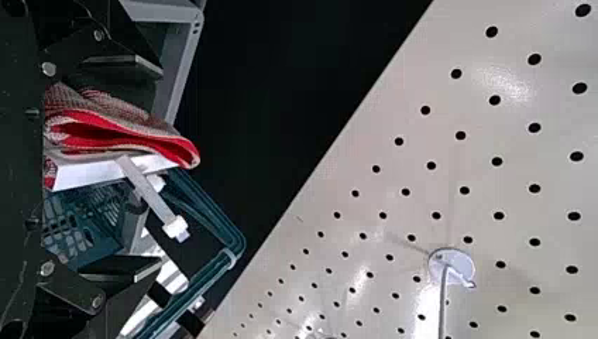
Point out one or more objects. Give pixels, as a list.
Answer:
- red gloves (172,144)

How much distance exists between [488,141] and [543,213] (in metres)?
0.062

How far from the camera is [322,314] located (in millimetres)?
332

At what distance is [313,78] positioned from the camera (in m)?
0.269

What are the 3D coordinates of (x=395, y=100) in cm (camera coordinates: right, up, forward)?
(7.0, 4.9, 22.2)

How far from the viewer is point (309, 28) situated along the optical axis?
0.255 metres

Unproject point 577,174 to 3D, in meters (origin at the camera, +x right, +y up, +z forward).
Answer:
(0.175, -0.004, 0.190)

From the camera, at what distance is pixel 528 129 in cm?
19.3

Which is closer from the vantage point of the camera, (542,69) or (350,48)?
(542,69)

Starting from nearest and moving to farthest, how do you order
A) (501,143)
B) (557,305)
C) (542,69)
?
1. (542,69)
2. (501,143)
3. (557,305)

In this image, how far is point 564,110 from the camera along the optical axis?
0.598 ft

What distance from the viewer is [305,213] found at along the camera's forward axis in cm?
29.4

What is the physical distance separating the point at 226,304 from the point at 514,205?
351 mm

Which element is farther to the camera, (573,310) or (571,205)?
(573,310)

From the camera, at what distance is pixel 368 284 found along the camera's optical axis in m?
0.291

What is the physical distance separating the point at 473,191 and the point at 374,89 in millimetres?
103

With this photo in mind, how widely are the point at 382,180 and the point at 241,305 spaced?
0.858 ft

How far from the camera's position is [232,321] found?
1.354 feet
